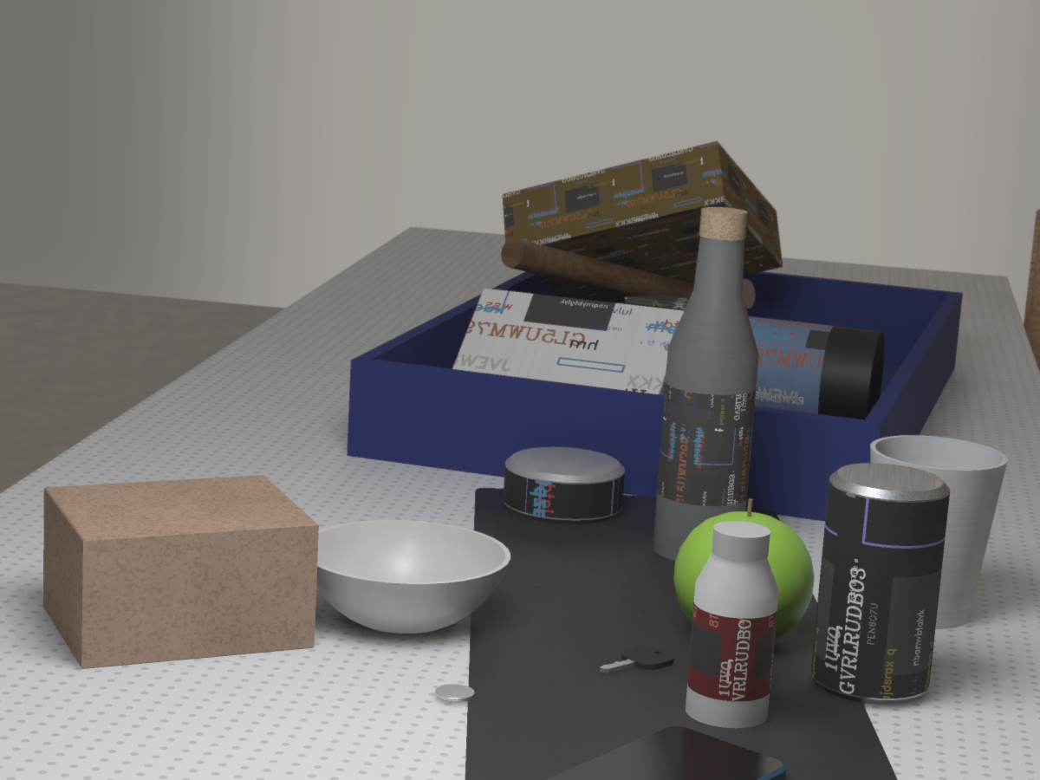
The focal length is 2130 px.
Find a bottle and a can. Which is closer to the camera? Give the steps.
Bottle: pixel (733, 629), depth ~ 111.4 cm
Can: pixel (563, 485), depth ~ 146.7 cm
Depths: 111.4 < 146.7
Closer: bottle
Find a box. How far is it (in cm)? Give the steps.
Pixel: (178, 569)
Edges: (43, 579), (316, 563)
Size in the image = sqrt((316 - 43)**2 + (579 - 563)**2) = 273 px
Real size ~ 16.3 cm
Distance from the camera = focal length * real size / size in the image = 2130 * 16.3 / 273 = 127.2 cm
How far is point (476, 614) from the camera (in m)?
1.282
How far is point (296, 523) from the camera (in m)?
1.194
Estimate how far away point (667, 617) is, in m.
1.296
